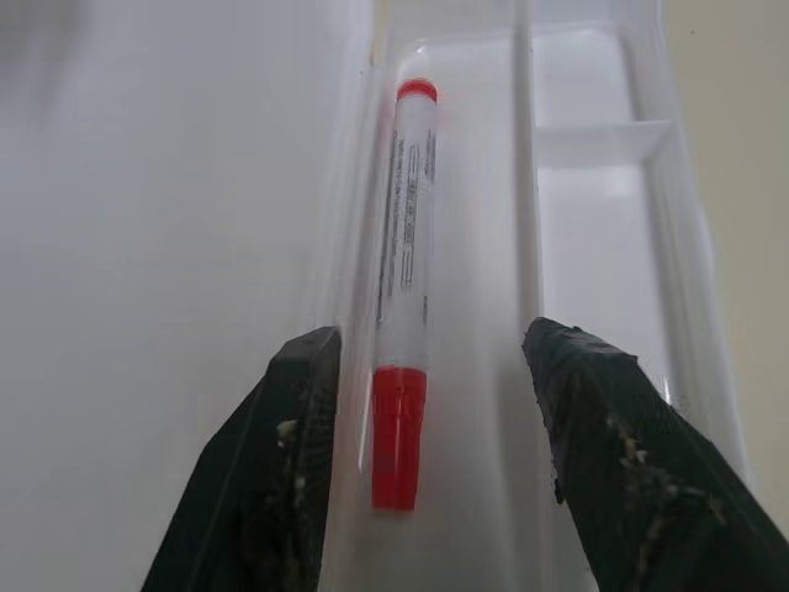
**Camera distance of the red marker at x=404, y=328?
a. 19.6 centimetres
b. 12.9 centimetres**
b

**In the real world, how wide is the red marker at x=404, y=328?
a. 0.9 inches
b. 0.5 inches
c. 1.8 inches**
b

